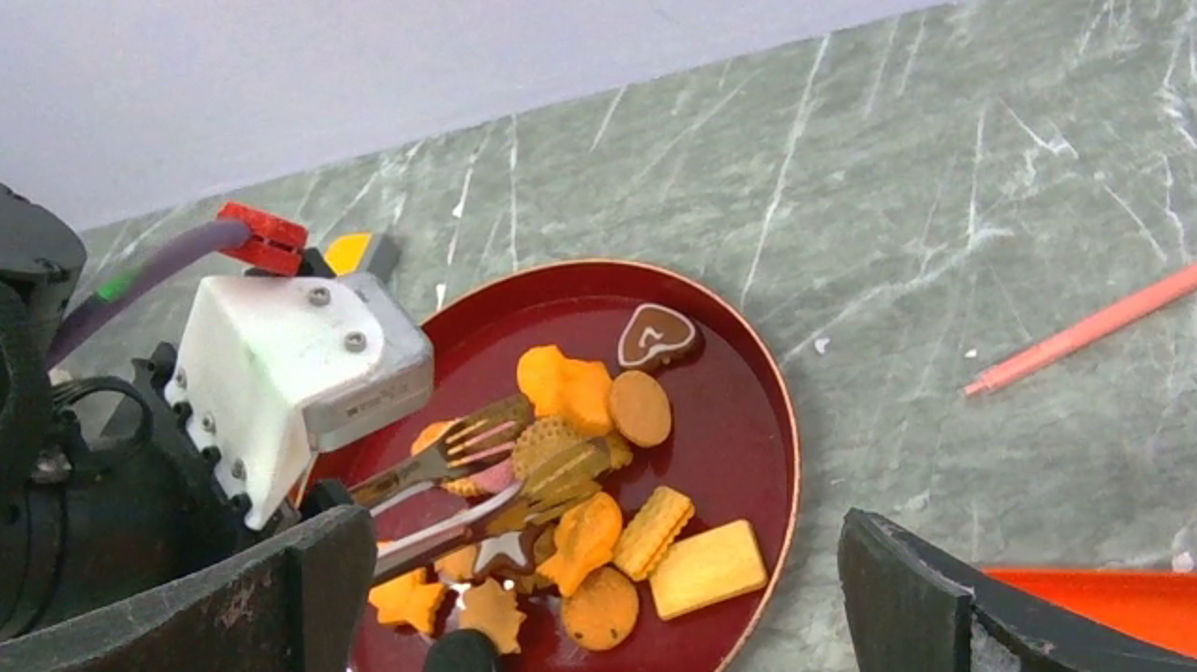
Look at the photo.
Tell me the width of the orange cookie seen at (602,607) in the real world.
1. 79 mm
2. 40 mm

2. 40 mm

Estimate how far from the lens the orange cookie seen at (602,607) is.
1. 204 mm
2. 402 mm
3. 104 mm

2. 402 mm

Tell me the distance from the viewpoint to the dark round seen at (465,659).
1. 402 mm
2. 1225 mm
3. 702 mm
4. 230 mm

1. 402 mm

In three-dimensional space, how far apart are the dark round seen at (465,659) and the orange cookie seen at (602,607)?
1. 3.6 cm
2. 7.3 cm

2. 7.3 cm

